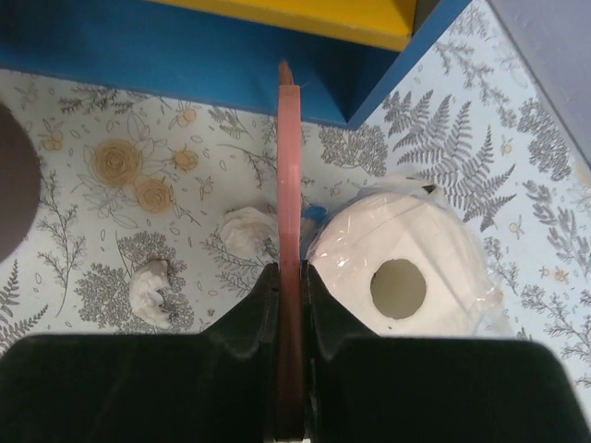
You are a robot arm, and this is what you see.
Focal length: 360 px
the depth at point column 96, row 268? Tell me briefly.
The distance from the camera to point column 96, row 268 is 28.9 cm.
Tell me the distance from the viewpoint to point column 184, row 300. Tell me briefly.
In camera coordinates, point column 184, row 300 has a depth of 29.5 cm.
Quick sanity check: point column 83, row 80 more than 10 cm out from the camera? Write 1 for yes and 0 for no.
1
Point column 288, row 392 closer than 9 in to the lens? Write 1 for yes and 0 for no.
1
